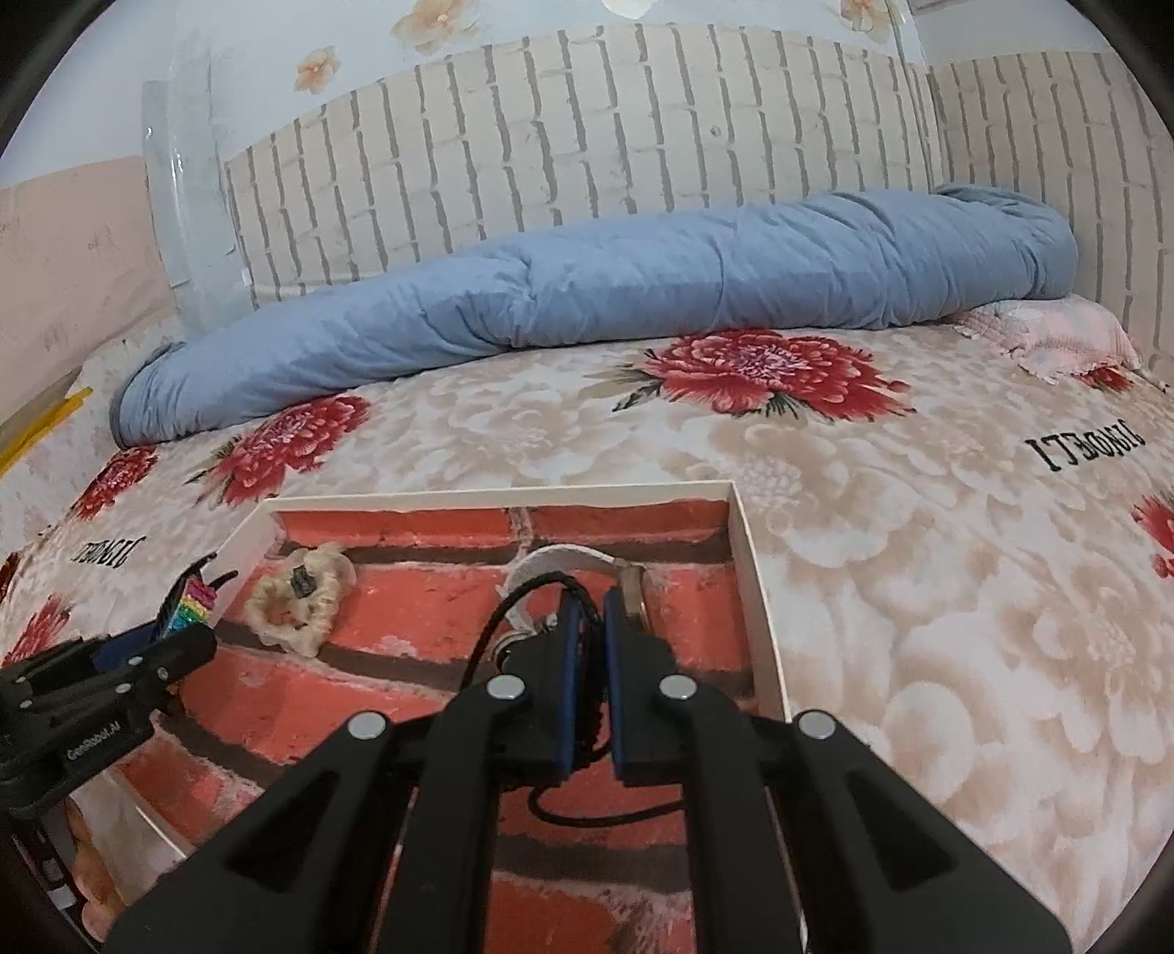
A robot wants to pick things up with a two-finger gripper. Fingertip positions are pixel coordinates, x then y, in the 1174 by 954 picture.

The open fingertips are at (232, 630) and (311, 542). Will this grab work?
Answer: No

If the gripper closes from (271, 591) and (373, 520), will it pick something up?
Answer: No

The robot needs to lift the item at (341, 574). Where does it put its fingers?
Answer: [[255, 650], [364, 564]]

